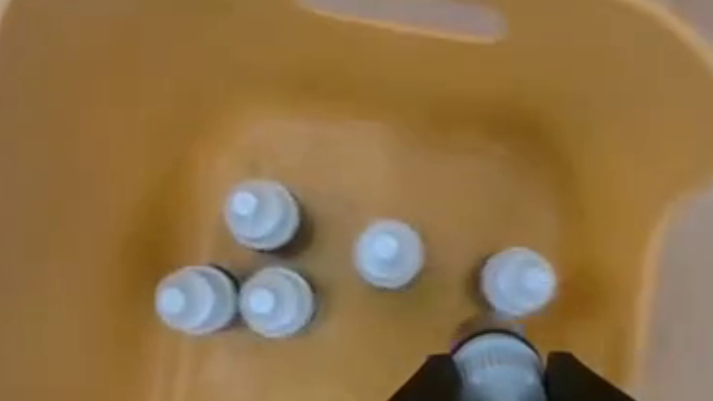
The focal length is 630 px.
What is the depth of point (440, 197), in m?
0.193
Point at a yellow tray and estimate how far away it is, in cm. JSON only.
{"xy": [168, 85], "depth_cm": 15.2}
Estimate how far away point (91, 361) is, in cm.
15.5
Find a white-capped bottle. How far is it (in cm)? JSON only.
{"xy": [197, 290], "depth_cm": 14.5}
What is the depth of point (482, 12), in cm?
13.6
